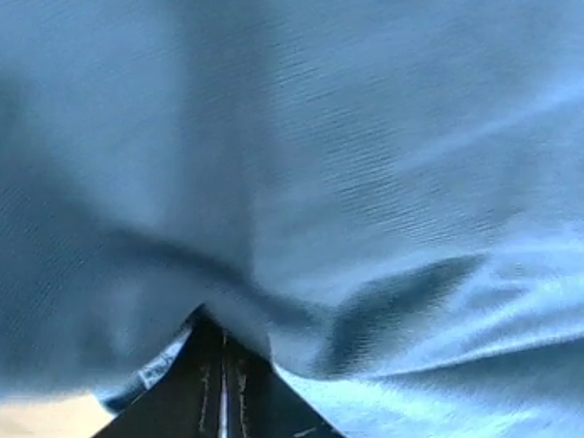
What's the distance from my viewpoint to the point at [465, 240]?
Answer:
roughly 4.9 in
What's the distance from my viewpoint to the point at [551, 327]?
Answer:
roughly 5.8 in
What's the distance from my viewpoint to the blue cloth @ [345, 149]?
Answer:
roughly 4.4 in
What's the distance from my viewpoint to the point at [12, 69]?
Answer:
roughly 4.0 in
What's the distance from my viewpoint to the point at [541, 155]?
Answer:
roughly 4.6 in
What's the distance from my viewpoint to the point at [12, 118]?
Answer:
roughly 4.2 in
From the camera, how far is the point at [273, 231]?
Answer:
roughly 4.7 in
